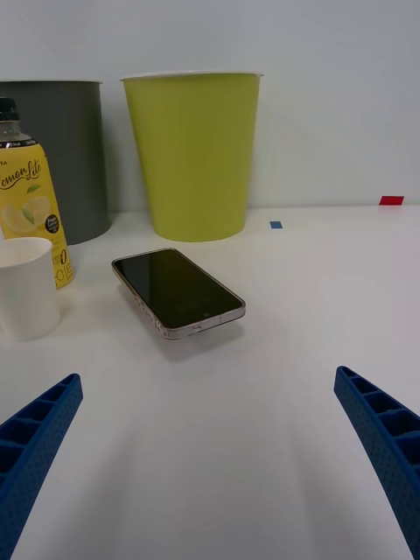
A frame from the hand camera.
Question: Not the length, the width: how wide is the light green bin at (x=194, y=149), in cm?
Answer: 16.6 cm

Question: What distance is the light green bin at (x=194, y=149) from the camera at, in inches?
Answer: 18.3 in

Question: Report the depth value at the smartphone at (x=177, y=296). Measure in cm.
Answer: 31.5 cm

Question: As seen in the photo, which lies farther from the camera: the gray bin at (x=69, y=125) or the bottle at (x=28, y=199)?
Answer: the gray bin

